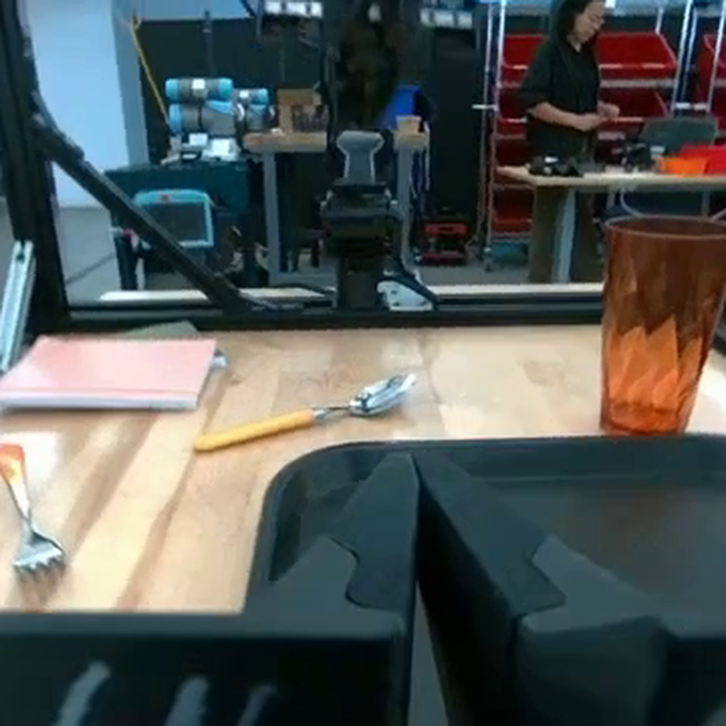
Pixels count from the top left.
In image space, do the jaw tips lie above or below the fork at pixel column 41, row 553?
above
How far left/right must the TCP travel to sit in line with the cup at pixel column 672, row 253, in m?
right: 0.200
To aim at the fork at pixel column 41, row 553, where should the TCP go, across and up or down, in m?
left: 0.185; down: 0.172
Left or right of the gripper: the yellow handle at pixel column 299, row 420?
left
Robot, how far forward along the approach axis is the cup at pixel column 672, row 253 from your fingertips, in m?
0.331
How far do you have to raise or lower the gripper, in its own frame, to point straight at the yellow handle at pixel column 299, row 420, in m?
down: 0.163
